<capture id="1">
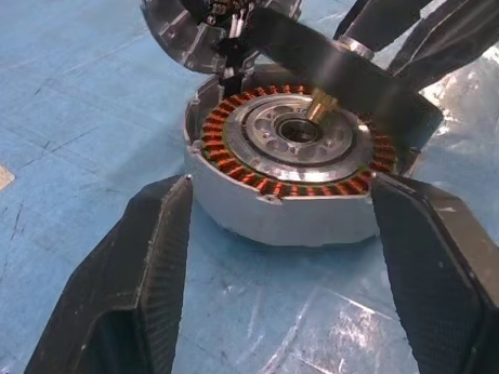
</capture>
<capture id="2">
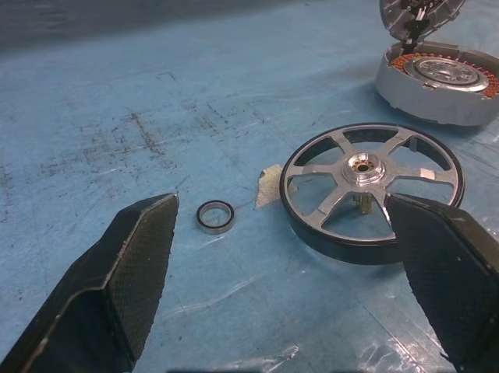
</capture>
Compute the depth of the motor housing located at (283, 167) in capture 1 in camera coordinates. Approx. 15.8 cm.
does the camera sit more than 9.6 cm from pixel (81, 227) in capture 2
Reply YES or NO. YES.
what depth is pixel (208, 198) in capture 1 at Approx. 16.6 cm.
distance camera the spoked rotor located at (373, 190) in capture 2 Approx. 14.4 cm.
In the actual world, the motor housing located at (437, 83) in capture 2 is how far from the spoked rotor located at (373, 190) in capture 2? Approx. 12.5 cm.
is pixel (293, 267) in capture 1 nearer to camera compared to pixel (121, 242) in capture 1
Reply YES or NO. NO.
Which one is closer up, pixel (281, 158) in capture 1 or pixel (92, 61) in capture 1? Pixel (281, 158) in capture 1.
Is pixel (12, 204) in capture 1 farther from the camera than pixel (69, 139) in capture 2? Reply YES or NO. NO.
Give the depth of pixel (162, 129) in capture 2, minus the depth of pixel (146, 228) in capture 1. 14.3 cm.
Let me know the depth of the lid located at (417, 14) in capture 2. Approx. 24.0 cm.
